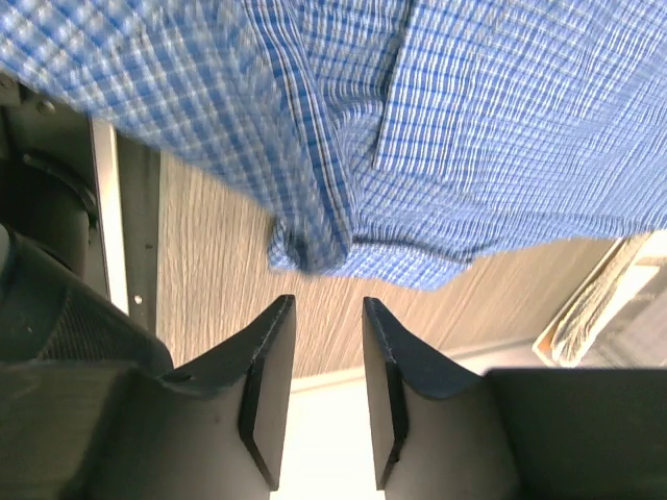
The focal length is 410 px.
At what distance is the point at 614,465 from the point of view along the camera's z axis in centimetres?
3.0

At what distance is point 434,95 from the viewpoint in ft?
0.737

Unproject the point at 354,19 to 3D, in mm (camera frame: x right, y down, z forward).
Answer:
(10, -111, 195)

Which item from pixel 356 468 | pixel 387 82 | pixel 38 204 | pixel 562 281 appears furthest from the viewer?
pixel 562 281

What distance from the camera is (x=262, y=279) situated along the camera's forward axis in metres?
0.291

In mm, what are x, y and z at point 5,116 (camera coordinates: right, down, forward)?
(-137, -56, 169)

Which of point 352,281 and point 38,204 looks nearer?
point 38,204

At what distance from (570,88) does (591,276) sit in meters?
0.296

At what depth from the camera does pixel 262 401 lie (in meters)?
0.072

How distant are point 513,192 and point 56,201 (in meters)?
0.294

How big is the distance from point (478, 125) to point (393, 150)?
64 mm

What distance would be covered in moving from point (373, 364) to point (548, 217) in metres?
0.330

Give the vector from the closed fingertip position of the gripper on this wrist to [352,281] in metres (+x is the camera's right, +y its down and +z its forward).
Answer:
(0.017, 0.008, 0.182)

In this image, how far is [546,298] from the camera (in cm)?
48.9

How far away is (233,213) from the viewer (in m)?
0.246

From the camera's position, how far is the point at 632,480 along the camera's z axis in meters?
0.029

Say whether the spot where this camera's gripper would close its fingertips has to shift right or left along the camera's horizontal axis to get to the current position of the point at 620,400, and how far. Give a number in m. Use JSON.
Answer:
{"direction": "right", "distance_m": 0.026}

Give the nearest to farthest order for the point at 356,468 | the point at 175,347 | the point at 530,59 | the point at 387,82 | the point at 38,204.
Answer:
the point at 38,204, the point at 387,82, the point at 530,59, the point at 175,347, the point at 356,468

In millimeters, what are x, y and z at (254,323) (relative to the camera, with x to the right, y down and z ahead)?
(-21, 19, 105)

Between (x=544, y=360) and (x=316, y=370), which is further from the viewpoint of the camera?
(x=544, y=360)

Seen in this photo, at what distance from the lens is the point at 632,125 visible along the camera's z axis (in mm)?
325

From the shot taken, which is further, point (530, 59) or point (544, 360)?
point (544, 360)

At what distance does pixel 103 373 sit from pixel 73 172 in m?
0.184

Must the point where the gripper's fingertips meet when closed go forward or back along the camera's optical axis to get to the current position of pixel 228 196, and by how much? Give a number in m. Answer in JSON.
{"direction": "forward", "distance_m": 0.088}

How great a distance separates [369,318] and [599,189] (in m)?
0.333

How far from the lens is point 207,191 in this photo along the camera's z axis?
230 millimetres

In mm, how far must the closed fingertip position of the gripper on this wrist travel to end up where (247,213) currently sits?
119
